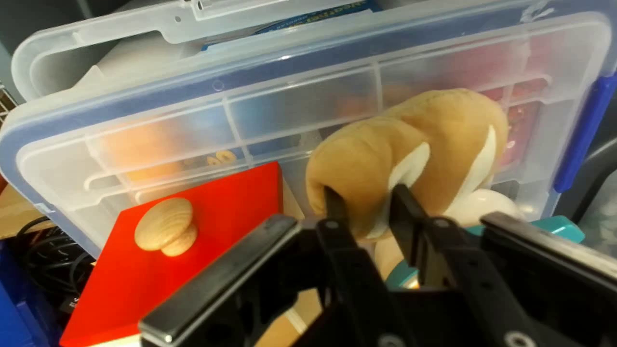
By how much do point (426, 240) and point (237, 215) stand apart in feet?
0.35

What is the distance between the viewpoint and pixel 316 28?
20.1 cm

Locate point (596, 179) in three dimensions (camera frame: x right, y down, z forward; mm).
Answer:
(273, 5, 335)

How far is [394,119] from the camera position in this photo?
6.69 inches

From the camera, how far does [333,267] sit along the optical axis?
0.313 ft

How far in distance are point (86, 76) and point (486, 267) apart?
0.958ft

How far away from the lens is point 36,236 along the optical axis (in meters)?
0.45

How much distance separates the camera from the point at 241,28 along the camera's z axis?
235 millimetres

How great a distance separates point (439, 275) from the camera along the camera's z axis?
0.10 meters

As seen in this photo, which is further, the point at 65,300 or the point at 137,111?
the point at 65,300

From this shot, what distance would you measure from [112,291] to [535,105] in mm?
269

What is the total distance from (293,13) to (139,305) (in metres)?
0.19

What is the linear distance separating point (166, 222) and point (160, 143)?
0.06 m

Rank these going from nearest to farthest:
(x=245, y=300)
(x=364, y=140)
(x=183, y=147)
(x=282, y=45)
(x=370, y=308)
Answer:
(x=370, y=308) → (x=245, y=300) → (x=364, y=140) → (x=282, y=45) → (x=183, y=147)

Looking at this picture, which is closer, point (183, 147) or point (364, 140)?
point (364, 140)

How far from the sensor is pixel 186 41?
256 mm

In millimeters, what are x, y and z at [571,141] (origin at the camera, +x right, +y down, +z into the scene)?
(183, -22, 245)

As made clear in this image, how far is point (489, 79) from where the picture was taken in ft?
0.68

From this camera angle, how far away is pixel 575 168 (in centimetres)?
26.0

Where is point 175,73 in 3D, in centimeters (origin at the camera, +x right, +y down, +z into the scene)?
(-7.4, -5.6, 19.8)

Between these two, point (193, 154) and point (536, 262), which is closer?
point (536, 262)

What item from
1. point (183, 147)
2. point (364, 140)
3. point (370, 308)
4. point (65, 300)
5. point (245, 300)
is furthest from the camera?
point (65, 300)

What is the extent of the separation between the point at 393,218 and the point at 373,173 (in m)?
0.02
